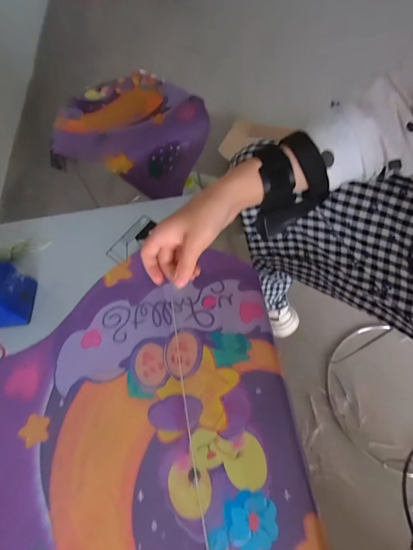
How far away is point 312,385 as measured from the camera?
0.810 metres

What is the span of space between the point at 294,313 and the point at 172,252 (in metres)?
0.505

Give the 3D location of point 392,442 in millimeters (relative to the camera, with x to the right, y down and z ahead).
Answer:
(444, 401, 737)

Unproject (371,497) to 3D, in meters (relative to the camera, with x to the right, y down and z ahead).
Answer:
(0.371, 0.501, 0.693)

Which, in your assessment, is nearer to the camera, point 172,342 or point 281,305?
point 172,342

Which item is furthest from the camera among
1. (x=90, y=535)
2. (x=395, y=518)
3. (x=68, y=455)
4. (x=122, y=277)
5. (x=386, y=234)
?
(x=395, y=518)

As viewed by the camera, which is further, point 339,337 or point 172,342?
point 339,337

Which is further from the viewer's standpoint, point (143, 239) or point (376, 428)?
point (376, 428)

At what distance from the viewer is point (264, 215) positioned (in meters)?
0.355

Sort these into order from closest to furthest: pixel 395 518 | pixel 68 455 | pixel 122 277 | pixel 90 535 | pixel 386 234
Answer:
pixel 90 535 < pixel 68 455 < pixel 386 234 < pixel 122 277 < pixel 395 518

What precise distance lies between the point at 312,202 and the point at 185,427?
30.3 centimetres

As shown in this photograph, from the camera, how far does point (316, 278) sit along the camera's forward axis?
0.501m

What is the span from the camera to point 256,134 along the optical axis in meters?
1.337

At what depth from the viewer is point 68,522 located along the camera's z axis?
327mm

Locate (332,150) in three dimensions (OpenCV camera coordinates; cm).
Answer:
(12.9, -12.8, 31.5)

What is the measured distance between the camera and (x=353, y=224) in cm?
40.7

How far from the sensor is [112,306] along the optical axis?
0.449 meters

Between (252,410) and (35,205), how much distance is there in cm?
120.7

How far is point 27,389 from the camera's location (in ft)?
1.329

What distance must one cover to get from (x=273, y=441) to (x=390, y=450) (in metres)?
0.564

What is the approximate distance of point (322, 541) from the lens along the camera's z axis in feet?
1.011

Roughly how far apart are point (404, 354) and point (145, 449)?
733 mm

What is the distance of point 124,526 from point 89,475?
6.4cm
